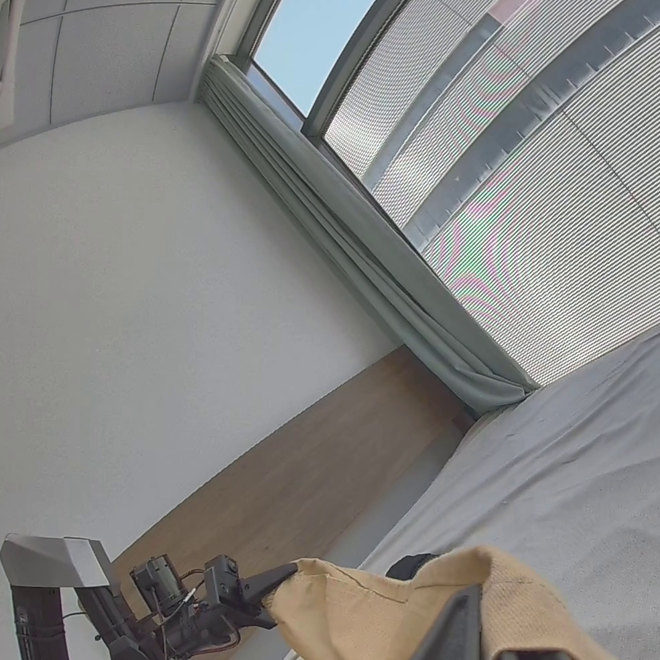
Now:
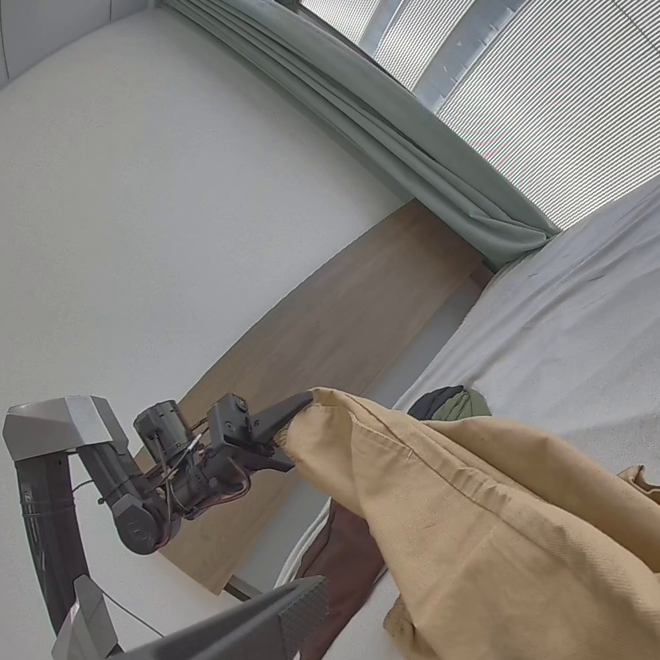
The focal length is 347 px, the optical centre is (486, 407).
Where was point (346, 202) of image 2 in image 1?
[341, 340]
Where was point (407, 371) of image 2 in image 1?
[386, 514]
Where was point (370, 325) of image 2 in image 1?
[353, 466]
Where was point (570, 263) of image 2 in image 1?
[545, 435]
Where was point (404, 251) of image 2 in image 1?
[392, 395]
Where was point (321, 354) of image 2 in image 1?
[304, 492]
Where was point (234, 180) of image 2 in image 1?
[241, 305]
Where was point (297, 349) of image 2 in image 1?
[281, 484]
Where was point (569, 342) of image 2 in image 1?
[541, 531]
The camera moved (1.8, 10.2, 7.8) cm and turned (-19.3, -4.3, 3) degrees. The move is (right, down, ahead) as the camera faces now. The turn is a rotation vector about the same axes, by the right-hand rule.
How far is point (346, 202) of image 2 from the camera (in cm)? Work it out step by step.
Match in image 1: (341, 340)
Lens distortion: too large to triangulate
Estimated depth ≈ 115.7 cm
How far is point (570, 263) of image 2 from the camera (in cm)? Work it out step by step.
Match in image 1: (545, 435)
Lens distortion: too large to triangulate
Estimated depth ≈ 76.9 cm
